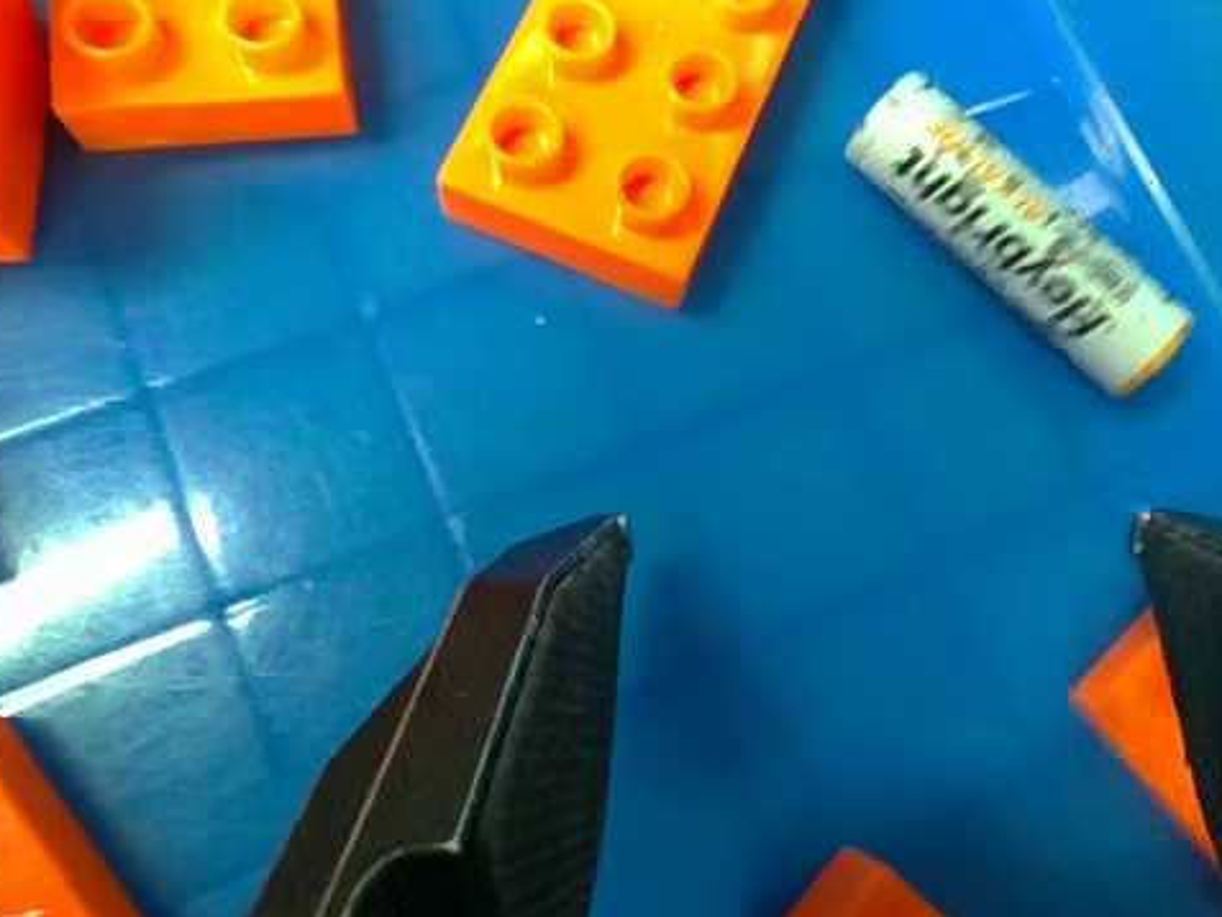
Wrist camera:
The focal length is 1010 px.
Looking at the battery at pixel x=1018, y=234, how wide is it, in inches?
0.5 in
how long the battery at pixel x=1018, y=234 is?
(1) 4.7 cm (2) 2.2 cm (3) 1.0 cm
(1)
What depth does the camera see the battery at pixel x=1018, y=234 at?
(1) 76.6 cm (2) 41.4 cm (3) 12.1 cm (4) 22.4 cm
(3)
